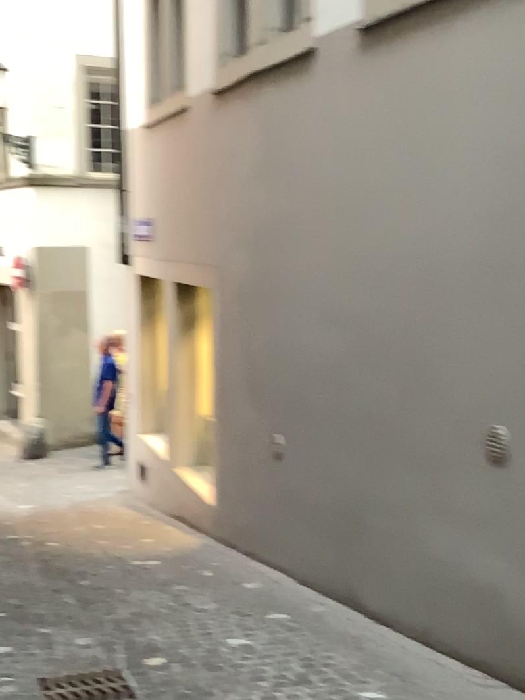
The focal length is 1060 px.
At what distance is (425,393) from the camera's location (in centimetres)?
483

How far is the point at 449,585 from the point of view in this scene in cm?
464

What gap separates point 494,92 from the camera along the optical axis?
14.0ft

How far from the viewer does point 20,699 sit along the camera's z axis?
415cm

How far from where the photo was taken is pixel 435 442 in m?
4.76
